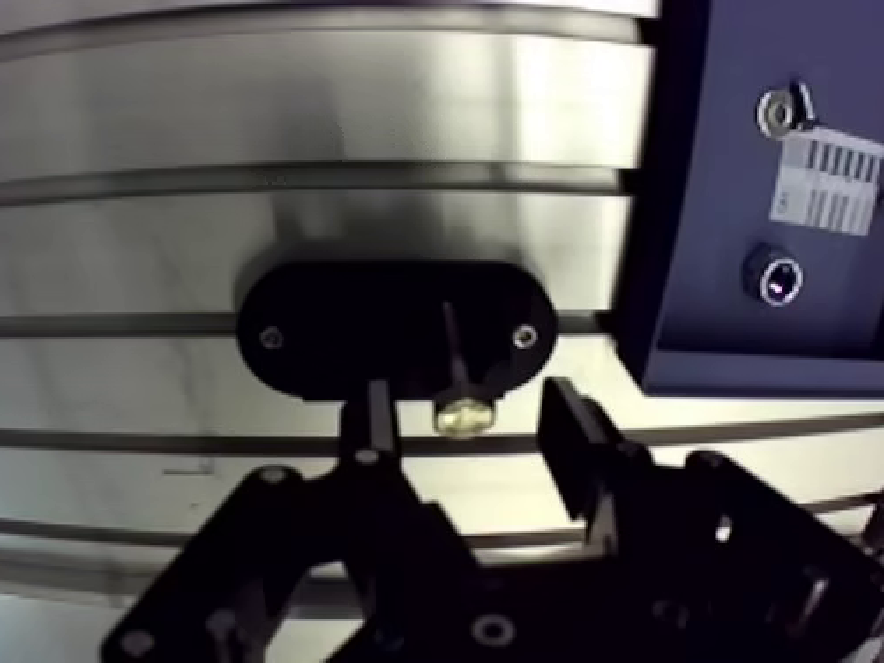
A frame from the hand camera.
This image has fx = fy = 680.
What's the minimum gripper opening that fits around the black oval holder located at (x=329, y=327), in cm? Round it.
4
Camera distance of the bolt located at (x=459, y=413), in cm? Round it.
18
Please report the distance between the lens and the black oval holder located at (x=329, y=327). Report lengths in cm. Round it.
21
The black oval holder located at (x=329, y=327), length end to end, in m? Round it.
0.10
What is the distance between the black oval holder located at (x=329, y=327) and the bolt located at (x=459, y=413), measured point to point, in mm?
54
